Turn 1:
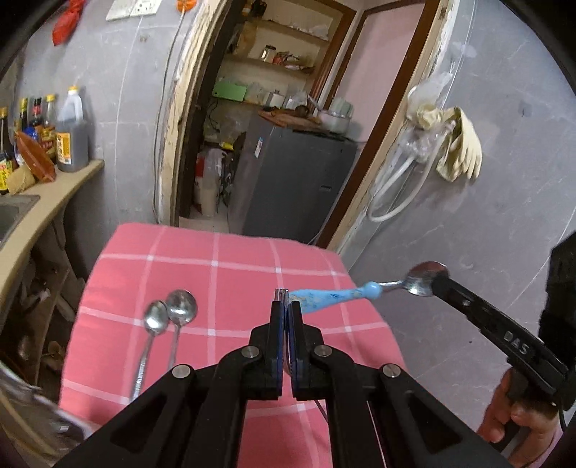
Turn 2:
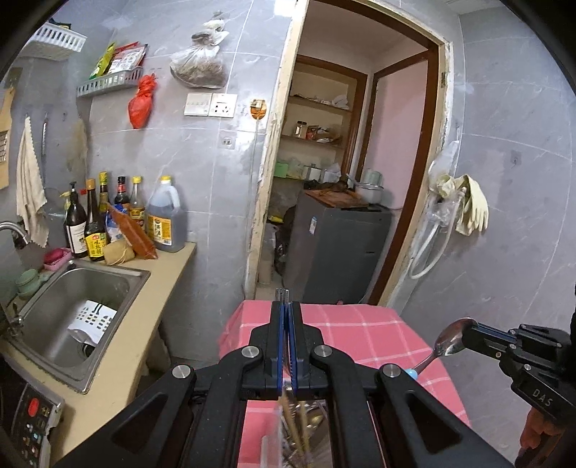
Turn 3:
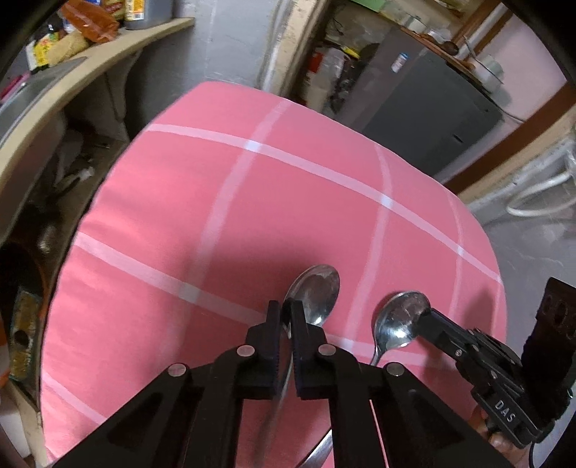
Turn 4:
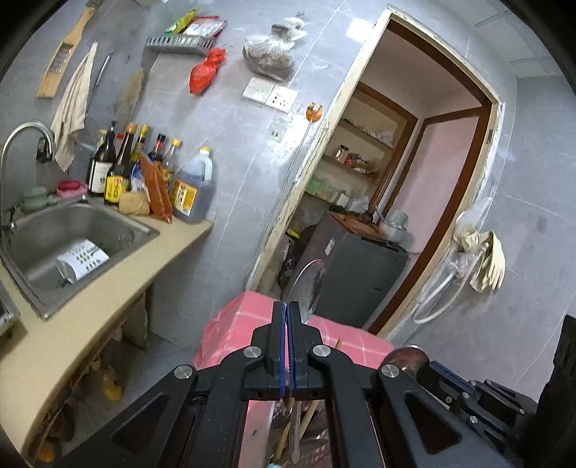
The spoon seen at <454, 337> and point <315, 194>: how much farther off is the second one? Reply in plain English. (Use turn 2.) The offset in depth of point <315, 194> relative to the spoon seen at <454, 337> is 48.3 in.
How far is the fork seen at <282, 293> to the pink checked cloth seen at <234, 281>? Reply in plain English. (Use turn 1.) The real-world distance between the fork seen at <282, 293> and the pink checked cloth seen at <234, 281> is approximately 7.9 in.
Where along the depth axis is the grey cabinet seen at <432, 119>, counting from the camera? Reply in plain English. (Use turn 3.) Relative to the camera, the grey cabinet seen at <432, 119> sits at a depth of 24.9 in.
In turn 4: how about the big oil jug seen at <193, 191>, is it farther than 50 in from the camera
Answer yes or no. No.
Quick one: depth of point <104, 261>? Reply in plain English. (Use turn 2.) The camera sees point <104, 261> at a depth of 21.3 in.
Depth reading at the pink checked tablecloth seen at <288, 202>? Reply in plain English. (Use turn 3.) The z-distance from the camera to the pink checked tablecloth seen at <288, 202> is 5.3 in.
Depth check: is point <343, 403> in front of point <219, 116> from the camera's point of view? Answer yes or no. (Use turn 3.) Yes.
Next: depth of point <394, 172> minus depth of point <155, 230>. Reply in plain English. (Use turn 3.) The offset in depth of point <394, 172> relative to point <155, 230> is 2.0 in.
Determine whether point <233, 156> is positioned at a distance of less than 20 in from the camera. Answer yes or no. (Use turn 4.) No.
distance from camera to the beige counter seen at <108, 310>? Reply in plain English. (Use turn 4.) Seen from the camera, the beige counter seen at <108, 310> lies at a depth of 10.7 in.
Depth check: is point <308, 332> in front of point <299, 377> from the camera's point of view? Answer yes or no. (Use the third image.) No.
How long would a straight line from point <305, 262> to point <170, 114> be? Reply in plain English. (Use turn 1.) Point <305, 262> and point <170, 114> sit about 21.0 in from each other.
